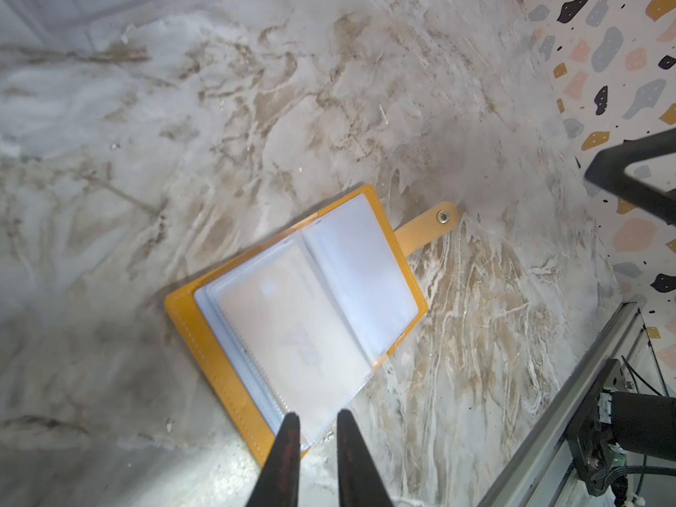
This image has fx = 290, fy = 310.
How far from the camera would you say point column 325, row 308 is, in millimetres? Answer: 169 mm
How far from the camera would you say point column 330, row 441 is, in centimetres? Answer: 16.6 cm
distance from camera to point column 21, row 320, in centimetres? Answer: 10.2 cm
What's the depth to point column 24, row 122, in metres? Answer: 0.116 m
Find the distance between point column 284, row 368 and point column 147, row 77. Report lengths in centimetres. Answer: 16.1 cm
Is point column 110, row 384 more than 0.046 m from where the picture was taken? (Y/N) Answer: Y
